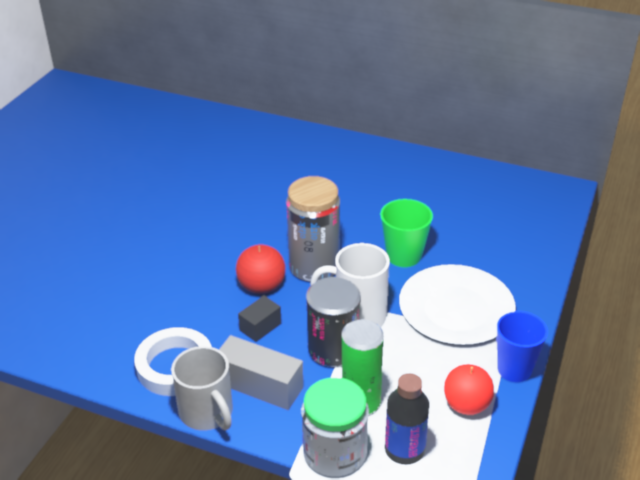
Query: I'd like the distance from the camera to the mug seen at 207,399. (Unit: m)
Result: About 1.14m.
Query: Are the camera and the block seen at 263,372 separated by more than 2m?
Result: No.
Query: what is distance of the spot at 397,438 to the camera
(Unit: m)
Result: It's about 1.10m away.
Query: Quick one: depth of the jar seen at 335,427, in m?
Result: I'd say 1.06m.
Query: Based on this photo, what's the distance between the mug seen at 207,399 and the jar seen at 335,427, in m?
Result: About 0.18m.
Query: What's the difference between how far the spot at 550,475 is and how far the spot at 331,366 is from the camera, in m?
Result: Around 0.93m deeper.
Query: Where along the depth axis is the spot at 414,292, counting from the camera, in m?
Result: Depth: 1.36m.
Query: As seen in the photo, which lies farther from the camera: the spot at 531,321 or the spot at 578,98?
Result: That's the spot at 578,98.
